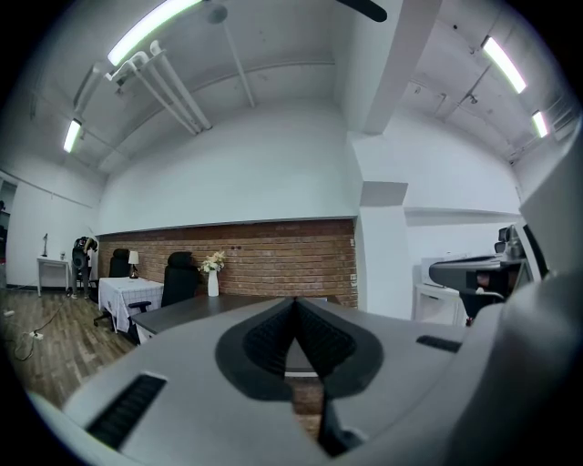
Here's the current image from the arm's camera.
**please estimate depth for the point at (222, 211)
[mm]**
1176

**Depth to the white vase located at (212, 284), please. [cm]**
109

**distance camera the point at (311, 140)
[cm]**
123

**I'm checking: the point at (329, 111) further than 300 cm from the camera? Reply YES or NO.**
NO.

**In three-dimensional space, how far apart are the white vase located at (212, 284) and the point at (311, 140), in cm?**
167

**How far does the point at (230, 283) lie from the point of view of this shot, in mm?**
1192

